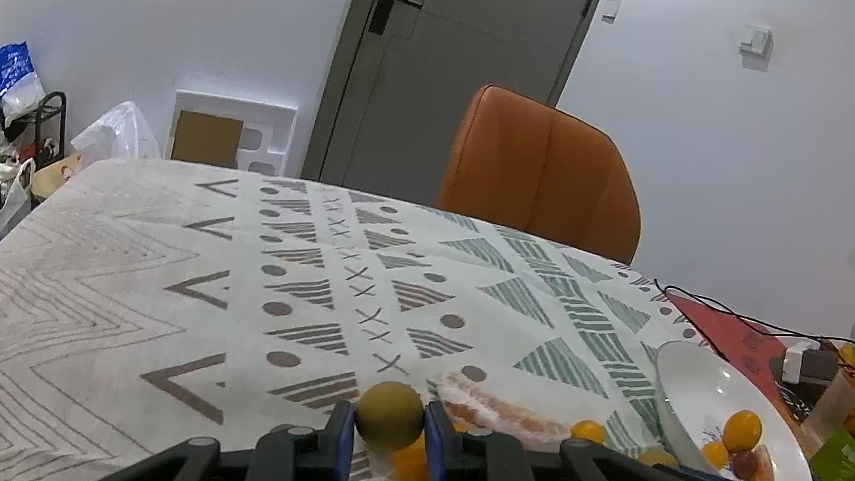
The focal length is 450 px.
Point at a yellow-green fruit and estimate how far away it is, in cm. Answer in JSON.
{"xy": [390, 408], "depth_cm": 13.1}
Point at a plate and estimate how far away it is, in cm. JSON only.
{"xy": [698, 388], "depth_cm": 33.6}
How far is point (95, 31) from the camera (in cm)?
109.6
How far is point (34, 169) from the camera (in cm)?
107.6
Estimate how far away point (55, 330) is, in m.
0.190
